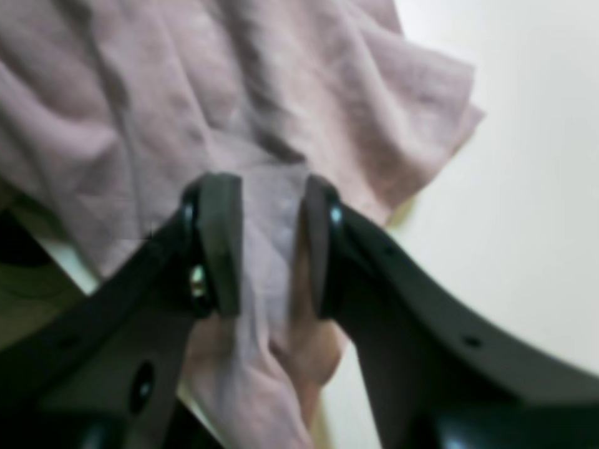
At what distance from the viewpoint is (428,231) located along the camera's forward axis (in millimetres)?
146

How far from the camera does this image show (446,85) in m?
0.131

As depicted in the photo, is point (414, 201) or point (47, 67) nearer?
point (47, 67)

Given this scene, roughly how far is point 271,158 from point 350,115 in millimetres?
34

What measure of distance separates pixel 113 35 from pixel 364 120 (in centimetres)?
9.3

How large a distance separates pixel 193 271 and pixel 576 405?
0.251 feet

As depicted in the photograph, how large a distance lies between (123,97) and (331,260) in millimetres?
88

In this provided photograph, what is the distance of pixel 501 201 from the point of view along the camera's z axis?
14.7cm

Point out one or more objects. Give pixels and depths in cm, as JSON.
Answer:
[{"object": "t-shirt", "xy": [122, 93], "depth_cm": 11.1}]

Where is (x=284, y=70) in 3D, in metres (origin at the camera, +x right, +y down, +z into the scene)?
(-0.006, -0.056, 0.124)

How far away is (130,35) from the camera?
11.3 centimetres

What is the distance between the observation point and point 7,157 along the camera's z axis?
4.11 inches

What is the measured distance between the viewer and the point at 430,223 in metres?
0.147

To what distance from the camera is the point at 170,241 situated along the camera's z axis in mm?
84

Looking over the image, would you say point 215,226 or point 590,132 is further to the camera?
point 590,132

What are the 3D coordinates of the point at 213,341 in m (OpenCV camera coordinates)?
(-0.030, 0.041, 0.117)

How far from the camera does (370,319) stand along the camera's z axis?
0.263ft
